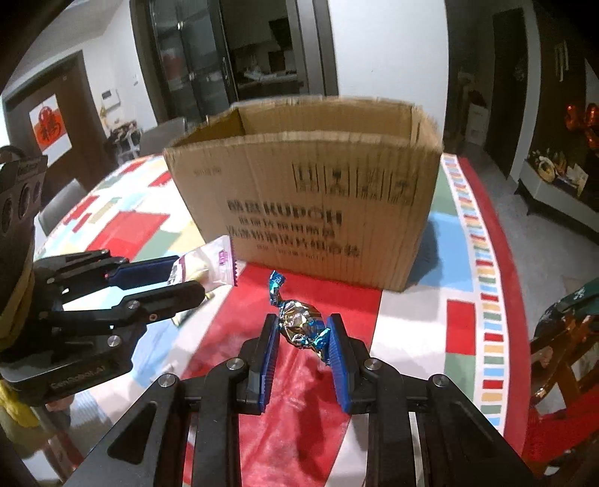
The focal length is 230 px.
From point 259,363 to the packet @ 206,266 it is 8 cm.
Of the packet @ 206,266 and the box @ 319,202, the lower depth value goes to the packet.
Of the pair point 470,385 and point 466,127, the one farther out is point 466,127.
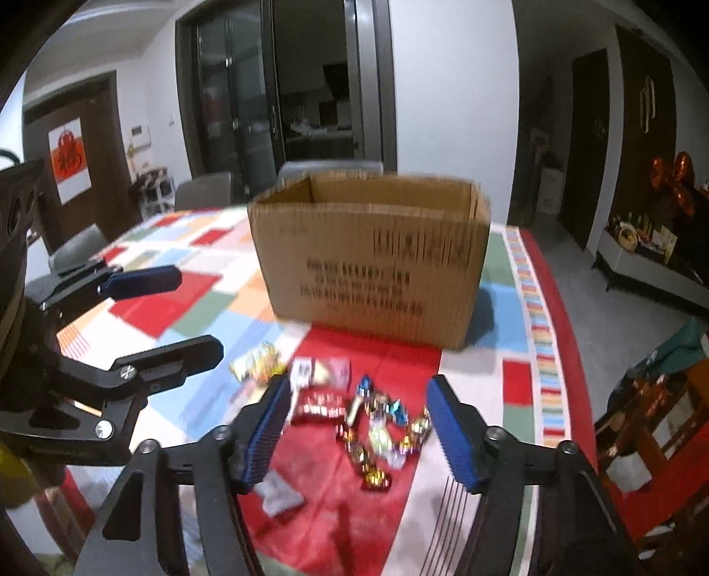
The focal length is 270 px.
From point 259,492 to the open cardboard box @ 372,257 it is 22 cm.
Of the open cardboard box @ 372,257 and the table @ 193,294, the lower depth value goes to the open cardboard box.
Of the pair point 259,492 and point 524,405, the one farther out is point 524,405.
